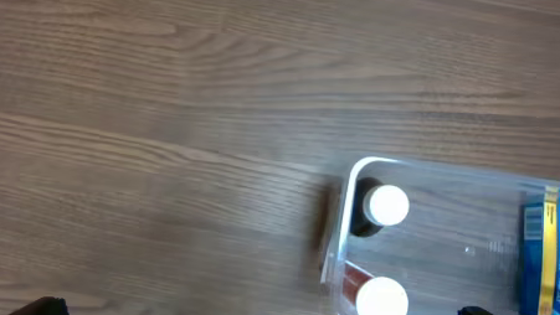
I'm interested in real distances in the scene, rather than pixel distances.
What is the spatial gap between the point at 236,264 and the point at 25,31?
0.318m

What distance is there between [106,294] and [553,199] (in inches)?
17.51

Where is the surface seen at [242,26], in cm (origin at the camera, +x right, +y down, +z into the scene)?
(-3.9, -13.6, 42.5)

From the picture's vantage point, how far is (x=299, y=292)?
0.393 m

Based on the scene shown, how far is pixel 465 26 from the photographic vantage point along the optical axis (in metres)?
0.451

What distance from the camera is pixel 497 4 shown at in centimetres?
45.8

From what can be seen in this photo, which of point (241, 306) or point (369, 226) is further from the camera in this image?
point (241, 306)

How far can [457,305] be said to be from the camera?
40.8 cm

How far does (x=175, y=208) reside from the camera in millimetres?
392

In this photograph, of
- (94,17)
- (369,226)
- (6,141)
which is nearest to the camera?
(369,226)

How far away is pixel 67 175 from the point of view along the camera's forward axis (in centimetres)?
38.6

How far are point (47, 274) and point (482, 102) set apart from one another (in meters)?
0.475

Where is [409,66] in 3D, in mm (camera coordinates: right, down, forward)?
(136, -96, 438)

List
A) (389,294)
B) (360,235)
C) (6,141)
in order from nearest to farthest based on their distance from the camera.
(389,294), (360,235), (6,141)

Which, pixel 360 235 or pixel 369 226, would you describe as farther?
pixel 360 235

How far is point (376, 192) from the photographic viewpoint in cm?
29.6

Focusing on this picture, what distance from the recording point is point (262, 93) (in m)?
0.417

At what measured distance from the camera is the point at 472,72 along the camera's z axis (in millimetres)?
444

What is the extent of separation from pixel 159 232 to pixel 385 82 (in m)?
0.278

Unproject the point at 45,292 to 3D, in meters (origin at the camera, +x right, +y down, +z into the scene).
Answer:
(-0.225, 0.129, 0.368)

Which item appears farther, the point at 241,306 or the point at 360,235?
the point at 241,306

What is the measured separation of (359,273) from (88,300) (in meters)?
0.259

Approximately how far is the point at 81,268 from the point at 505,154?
44.8cm
